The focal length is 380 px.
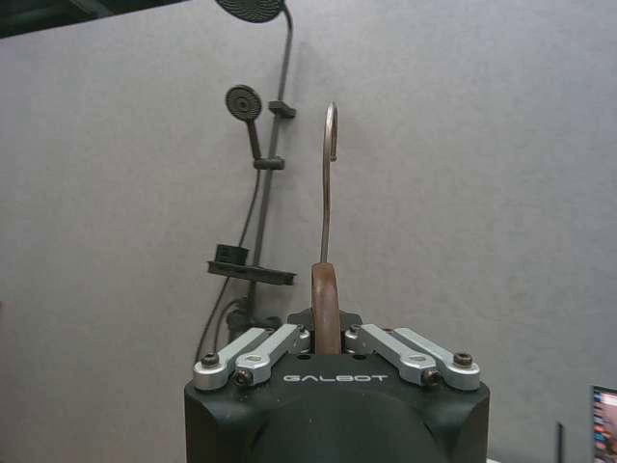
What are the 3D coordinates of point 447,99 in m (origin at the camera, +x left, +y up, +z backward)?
(-0.424, 0.399, -1.116)

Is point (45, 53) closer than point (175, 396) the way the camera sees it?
No

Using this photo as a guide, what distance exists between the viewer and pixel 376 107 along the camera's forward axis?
3.951 feet

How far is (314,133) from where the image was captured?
1280 millimetres

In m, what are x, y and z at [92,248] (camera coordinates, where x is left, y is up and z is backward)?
(0.939, -0.062, -1.663)

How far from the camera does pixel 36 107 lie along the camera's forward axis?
1955mm

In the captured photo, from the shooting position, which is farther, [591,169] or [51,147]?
[51,147]

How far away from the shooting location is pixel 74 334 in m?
1.646

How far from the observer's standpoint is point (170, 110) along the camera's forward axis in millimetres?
1568

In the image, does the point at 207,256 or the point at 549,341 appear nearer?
the point at 549,341

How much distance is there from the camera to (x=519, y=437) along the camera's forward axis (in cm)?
95.1

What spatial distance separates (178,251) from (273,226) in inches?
16.54

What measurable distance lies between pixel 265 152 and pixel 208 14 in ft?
2.251

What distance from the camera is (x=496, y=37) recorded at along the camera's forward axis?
3.541ft

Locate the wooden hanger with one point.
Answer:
(325, 290)

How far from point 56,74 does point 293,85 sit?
4.558 ft

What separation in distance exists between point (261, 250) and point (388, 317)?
48.0 centimetres

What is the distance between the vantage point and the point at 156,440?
140.2cm
